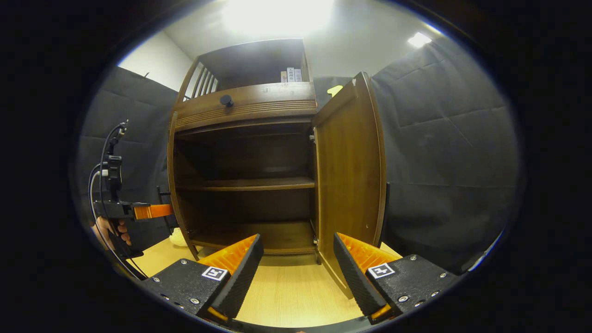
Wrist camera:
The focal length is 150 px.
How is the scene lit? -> It is lit from above, with a very bright, overexposed light at the top.
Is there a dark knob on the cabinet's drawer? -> Yes, there is a dark knob on the drawer front.
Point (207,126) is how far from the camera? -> 415 mm
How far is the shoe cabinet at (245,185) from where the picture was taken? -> 455 mm
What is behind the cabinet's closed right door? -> The cabinet's right door is not closed; it is swung open.
